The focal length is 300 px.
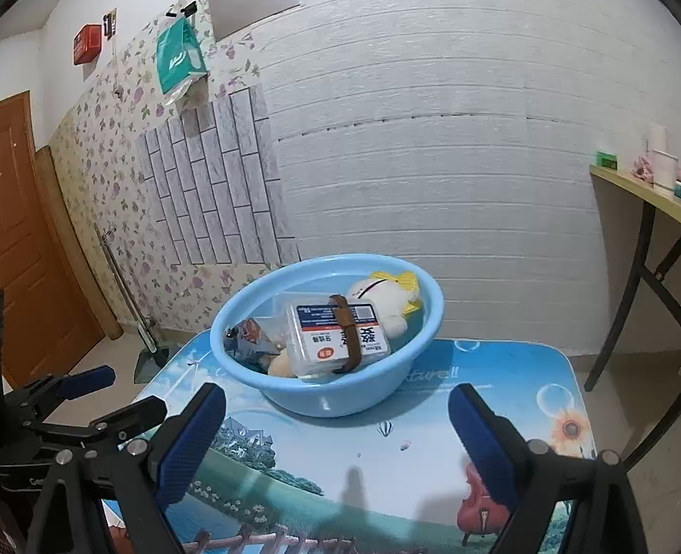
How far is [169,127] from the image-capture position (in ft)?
2.729

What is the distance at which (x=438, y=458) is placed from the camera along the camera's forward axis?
21.8 centimetres

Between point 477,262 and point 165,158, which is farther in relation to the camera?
point 165,158

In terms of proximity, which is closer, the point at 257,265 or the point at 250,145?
the point at 250,145

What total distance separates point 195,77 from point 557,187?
107.6cm

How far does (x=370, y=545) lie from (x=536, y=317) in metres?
0.885

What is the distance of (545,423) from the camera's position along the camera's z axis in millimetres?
216

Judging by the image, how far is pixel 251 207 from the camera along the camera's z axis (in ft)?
2.994

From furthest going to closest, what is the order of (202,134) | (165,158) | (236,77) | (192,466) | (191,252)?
(191,252) → (165,158) → (202,134) → (236,77) → (192,466)

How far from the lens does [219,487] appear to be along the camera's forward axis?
213mm

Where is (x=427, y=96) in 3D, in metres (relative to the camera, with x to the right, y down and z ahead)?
(0.214, -0.454, 0.608)

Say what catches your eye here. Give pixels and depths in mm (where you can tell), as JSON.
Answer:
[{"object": "clear plastic box", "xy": [338, 345]}, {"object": "dark snack packet", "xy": [245, 338], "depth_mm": 259}]

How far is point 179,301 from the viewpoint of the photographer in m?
1.282

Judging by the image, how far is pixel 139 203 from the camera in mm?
1047

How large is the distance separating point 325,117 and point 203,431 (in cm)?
79.1

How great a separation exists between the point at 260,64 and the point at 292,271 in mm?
675

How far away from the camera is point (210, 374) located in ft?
1.231

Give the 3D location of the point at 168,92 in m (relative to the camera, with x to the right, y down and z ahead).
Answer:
(-0.533, -0.598, 0.674)
